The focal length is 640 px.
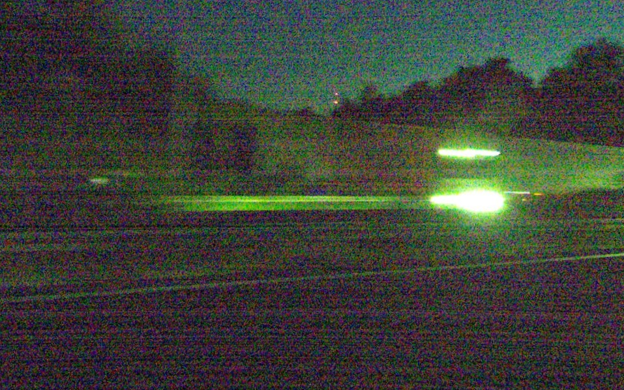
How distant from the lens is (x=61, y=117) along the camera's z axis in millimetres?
31931

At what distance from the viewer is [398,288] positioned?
9782 mm

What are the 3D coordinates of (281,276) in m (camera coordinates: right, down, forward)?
(-0.54, 1.32, 10.93)

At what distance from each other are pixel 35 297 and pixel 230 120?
3275 cm

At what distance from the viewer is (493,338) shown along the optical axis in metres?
6.68

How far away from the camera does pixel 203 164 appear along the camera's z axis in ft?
130

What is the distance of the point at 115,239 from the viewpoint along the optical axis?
421 inches

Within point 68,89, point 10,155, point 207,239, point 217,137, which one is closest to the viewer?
point 207,239

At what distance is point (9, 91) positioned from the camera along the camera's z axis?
31.6m

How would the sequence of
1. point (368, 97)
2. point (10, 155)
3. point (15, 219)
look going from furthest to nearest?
1. point (368, 97)
2. point (10, 155)
3. point (15, 219)

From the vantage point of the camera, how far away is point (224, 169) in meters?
40.2

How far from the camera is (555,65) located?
7522 centimetres

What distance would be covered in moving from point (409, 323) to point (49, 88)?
99.8 feet

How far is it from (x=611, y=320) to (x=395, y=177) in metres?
42.7

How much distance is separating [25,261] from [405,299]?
5686mm

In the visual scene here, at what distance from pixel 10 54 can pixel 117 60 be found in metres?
6.05

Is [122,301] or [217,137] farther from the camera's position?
[217,137]

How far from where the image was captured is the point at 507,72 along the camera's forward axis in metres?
75.7

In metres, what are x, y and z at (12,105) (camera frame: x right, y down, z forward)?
(-15.28, -4.41, 31.14)

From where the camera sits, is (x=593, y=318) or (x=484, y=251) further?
(x=484, y=251)

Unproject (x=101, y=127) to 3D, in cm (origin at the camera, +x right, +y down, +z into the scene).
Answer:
(-1157, -355, 3407)

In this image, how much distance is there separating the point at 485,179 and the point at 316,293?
2890 centimetres
